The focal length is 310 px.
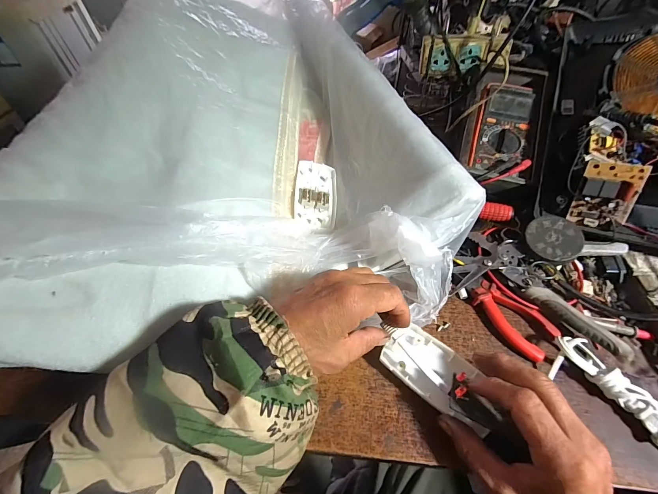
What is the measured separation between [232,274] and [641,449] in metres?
0.399

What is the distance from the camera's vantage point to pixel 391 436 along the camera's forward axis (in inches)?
10.64

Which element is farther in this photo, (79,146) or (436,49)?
(436,49)

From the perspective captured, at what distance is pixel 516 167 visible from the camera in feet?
1.397

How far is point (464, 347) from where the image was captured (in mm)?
322

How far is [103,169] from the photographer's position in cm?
31.2

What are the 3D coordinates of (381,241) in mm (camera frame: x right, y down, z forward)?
(53, -5, 313)

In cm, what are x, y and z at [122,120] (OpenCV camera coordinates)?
(-22.5, -13.9, 33.4)

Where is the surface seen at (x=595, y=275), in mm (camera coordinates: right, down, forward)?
(325, 35, 372)

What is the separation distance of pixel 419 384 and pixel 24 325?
0.338m

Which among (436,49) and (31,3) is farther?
(31,3)

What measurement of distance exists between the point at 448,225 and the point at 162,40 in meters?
0.437

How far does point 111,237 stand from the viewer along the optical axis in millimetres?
266

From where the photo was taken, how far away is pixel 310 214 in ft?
1.244

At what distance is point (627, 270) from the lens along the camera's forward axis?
357mm

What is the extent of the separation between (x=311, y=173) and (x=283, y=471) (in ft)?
1.089

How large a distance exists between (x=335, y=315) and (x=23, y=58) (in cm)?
171.4

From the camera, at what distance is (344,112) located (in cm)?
41.7

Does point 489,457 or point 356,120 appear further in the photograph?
point 356,120

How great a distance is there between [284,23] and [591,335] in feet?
2.026

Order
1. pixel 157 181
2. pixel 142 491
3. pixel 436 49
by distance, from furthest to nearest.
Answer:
1. pixel 436 49
2. pixel 157 181
3. pixel 142 491

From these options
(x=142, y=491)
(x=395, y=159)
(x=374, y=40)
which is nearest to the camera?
(x=142, y=491)

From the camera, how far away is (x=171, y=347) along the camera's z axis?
0.741 ft
